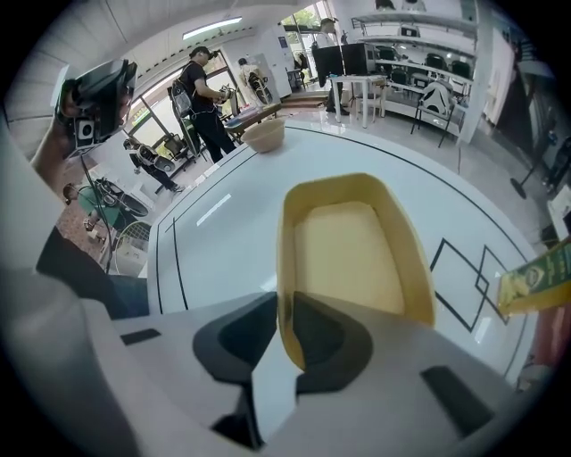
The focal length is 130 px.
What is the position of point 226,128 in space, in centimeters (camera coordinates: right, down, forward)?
(-68.0, -113.7, 127.5)

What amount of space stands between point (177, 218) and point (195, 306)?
9.65 inches

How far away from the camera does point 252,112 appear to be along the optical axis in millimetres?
1217

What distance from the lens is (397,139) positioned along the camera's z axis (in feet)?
4.286

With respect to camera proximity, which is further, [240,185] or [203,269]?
[240,185]

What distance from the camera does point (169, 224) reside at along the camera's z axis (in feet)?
0.965

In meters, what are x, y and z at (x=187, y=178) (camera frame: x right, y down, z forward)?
(-2.273, -1.120, 2.652)

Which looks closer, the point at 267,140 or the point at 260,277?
the point at 260,277

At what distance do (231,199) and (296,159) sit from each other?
15.1cm

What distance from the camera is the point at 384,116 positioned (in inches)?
65.19

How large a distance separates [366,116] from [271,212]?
2.338 metres

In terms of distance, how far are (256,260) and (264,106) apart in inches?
72.52

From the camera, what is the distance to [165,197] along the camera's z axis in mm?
2579

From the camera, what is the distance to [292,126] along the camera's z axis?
34.4 cm

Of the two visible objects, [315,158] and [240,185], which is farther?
[240,185]

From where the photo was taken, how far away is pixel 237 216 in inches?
8.67

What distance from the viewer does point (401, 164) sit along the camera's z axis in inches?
6.73
